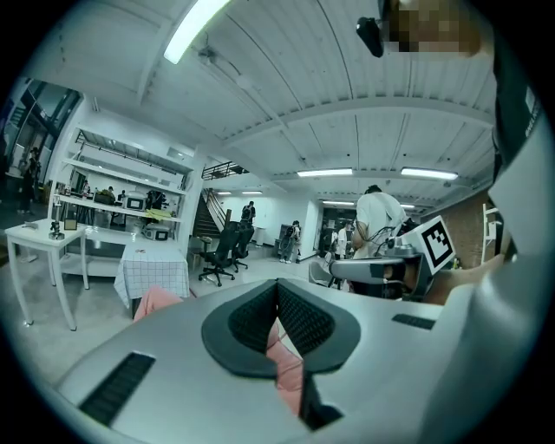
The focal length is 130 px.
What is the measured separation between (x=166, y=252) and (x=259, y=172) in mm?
3177

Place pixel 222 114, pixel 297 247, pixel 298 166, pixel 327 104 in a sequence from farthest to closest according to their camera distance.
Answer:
pixel 297 247 > pixel 298 166 > pixel 222 114 > pixel 327 104

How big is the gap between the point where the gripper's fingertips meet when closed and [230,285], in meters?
2.37

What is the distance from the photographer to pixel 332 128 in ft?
5.89

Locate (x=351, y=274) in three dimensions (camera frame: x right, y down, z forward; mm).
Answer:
(95, 71, 142)

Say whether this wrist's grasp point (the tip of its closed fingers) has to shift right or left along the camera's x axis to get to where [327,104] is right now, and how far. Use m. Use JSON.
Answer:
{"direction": "right", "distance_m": 0.680}

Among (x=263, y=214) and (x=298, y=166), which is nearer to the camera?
(x=298, y=166)

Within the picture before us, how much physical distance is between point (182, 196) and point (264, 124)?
1.87 metres

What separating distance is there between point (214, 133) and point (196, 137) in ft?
1.33

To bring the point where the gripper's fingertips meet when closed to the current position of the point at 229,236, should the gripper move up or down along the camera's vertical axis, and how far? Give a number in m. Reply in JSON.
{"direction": "down", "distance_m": 0.245}

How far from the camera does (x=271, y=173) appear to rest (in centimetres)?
400.6

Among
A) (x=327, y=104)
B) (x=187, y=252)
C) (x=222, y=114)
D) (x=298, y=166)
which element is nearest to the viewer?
(x=327, y=104)

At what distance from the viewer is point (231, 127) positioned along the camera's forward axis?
7.007ft

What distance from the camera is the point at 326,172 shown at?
8.294 feet

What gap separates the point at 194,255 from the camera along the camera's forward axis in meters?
2.18

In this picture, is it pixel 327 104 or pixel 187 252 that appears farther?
pixel 187 252

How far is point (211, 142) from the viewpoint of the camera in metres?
2.34

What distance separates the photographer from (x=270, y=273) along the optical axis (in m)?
2.99

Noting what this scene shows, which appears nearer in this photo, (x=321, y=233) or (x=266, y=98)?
(x=266, y=98)

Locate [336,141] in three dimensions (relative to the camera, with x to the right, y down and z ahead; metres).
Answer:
(1.135, -1.402, 2.078)

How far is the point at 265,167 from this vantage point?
146.27 inches

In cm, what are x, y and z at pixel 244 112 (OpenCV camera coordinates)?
(-48.4, -169.3, 173.2)

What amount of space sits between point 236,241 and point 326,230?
12.054 ft

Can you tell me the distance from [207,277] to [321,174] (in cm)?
306.6

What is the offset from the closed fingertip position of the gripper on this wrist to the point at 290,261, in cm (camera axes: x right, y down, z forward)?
(49.8, 144.0, 419.3)

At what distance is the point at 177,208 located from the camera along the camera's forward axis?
201.4cm

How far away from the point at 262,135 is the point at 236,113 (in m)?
0.67
